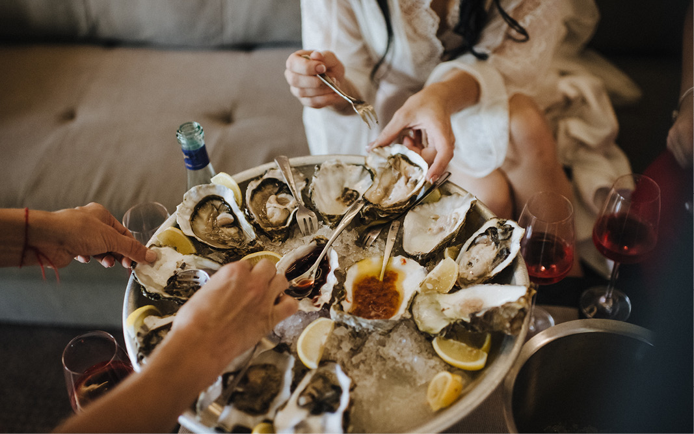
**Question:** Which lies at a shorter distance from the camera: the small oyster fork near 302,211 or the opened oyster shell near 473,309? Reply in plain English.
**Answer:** Checking the small oyster fork near 302,211 against the opened oyster shell near 473,309, the one with less depth is the opened oyster shell.

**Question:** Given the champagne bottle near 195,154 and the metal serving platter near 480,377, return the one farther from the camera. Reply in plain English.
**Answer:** Seen from the camera, of the champagne bottle near 195,154 and the metal serving platter near 480,377 the further one is the champagne bottle.

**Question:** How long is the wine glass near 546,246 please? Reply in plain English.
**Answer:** The estimate for the length of the wine glass near 546,246 is 18.2cm.

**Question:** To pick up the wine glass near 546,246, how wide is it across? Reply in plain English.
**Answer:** Side to side, the width of the wine glass near 546,246 is about 6.9cm.

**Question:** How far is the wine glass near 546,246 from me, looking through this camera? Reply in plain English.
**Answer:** Looking through the camera, the wine glass near 546,246 is about 77.2cm away.

